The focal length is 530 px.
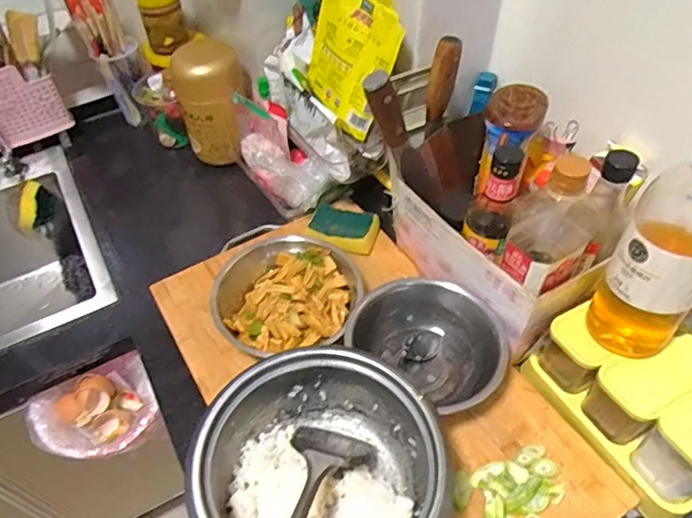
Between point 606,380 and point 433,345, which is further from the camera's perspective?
point 433,345

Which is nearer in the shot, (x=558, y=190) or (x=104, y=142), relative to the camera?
(x=558, y=190)

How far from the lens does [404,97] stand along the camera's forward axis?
0.708 meters

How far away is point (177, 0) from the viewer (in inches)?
35.89

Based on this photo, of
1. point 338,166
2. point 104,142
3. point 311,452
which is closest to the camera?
point 311,452

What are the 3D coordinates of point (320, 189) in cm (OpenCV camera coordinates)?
(-3.8, -9.9, 76.8)

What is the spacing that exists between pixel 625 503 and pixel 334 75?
1.967 ft

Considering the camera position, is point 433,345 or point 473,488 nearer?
point 473,488

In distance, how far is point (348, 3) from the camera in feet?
2.149

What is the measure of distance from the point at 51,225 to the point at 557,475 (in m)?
0.850

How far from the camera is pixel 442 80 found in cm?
62.1

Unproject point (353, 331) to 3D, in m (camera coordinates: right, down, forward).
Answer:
(0.008, 0.088, 0.626)

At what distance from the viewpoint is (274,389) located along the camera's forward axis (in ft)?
1.754

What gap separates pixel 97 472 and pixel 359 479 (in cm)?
62.4

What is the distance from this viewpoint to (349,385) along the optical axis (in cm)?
56.9

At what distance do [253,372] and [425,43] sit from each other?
442mm

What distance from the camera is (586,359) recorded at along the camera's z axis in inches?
22.36

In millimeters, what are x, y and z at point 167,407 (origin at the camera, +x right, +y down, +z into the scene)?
(-222, 185, 631)

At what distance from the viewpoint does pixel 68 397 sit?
0.695 metres

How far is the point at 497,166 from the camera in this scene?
0.549 m

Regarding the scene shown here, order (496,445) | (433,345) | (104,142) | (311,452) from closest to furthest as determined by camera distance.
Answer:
1. (311,452)
2. (496,445)
3. (433,345)
4. (104,142)

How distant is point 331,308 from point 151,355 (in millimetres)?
254

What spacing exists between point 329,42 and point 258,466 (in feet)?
1.728
